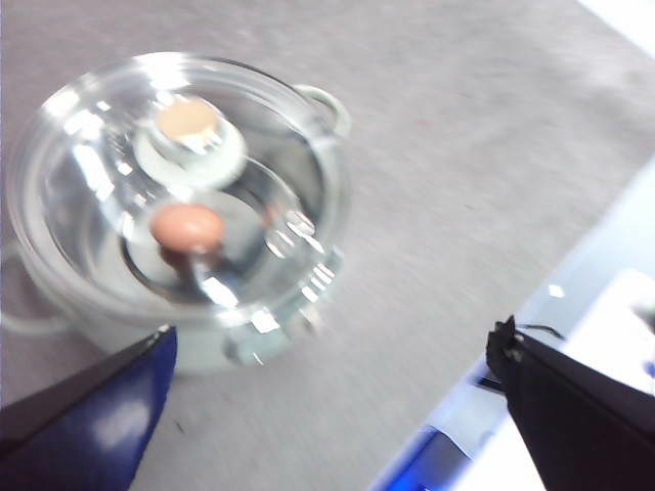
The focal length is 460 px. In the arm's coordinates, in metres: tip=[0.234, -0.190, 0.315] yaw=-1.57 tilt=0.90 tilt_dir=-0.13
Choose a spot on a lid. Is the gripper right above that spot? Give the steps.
Lid: pixel (176, 186)
Spot straight below the gripper: (276, 460)
Offset right in the picture ≈ -0.085 m
Offset up in the picture ≈ 0.148 m
Picture right, in the arm's axes = (cos(yaw), sin(yaw)) = (cos(-1.57), sin(-1.57)) = (0.001, -1.000)
Picture up, in the arm's axes = (-sin(yaw), cos(yaw)) = (1.000, 0.001)
Move = offset right × picture right + offset up × picture up = -0.085 × (0.001, -1.000) + 0.148 × (1.000, 0.001) = (0.148, 0.085) m
New position = tip + move = (0.234, -0.190) + (0.148, 0.085) = (0.382, -0.105) m
Distance to move = √(0.148² + 0.085²) = 0.171 m
Lined up (within 0.02 m)? 0.171 ≥ 0.02, so no
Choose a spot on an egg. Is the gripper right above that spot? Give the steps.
Egg: pixel (185, 227)
Spot straight below the gripper: (276, 460)
Offset right in the picture ≈ -0.080 m
Offset up in the picture ≈ 0.133 m
Picture right, in the arm's axes = (cos(yaw), sin(yaw)) = (cos(-1.57), sin(-1.57)) = (0.001, -1.000)
Picture up, in the arm's axes = (-sin(yaw), cos(yaw)) = (1.000, 0.001)
Move = offset right × picture right + offset up × picture up = -0.080 × (0.001, -1.000) + 0.133 × (1.000, 0.001) = (0.133, 0.080) m
New position = tip + move = (0.234, -0.190) + (0.133, 0.080) = (0.367, -0.110) m
Distance to move = √(0.133² + 0.080²) = 0.155 m
Lined up (within 0.02 m)? 0.155 ≥ 0.02, so no
